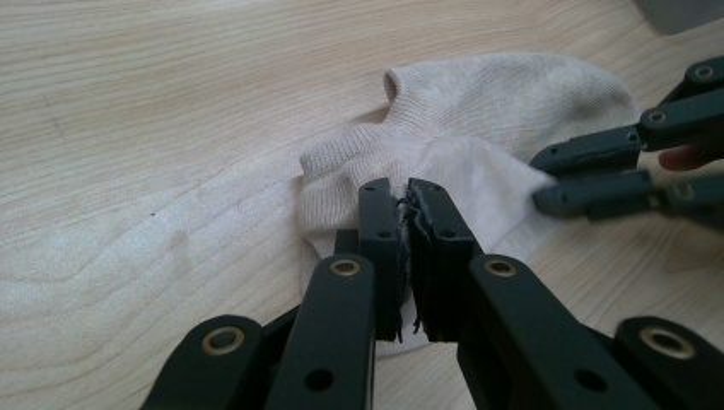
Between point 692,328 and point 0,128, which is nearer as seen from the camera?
point 0,128

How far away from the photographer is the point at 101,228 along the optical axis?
0.121m

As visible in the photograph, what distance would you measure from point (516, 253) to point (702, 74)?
9.5 centimetres

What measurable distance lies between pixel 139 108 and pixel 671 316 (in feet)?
0.829

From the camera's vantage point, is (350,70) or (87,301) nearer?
(87,301)

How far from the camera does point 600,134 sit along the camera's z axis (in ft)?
0.500

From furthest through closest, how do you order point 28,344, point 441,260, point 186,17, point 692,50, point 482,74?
point 692,50 > point 482,74 > point 186,17 > point 28,344 > point 441,260

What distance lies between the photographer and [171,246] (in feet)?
0.410

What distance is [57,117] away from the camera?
126 mm

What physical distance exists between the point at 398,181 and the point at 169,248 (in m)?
0.080

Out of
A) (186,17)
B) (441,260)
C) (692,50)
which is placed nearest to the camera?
(441,260)

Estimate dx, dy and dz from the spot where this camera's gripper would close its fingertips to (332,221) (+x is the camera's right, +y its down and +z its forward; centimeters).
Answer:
(-1.9, 0.3, 0.8)

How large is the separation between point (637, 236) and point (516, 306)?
168mm

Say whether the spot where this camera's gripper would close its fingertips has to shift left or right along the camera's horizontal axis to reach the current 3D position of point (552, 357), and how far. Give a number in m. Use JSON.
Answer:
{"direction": "right", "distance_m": 0.017}

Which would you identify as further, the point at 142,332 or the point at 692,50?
the point at 692,50

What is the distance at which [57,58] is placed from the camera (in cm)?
13.1

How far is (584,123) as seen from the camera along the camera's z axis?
185mm

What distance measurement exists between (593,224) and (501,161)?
6.5 cm

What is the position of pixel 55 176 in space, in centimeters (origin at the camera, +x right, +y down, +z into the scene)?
(-10.1, -0.9, 12.1)

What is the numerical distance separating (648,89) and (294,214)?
22.7 cm

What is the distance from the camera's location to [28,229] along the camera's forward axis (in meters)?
0.115

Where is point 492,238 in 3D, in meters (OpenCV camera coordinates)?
(0.053, 0.013, 0.150)

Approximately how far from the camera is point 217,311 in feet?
0.405

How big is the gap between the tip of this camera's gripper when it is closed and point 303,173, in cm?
4.9

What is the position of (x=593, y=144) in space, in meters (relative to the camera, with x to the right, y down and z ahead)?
(0.095, -0.025, 0.151)

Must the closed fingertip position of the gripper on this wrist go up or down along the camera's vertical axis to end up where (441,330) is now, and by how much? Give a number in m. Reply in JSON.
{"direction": "down", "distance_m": 0.026}

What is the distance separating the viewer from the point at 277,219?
5.42 inches
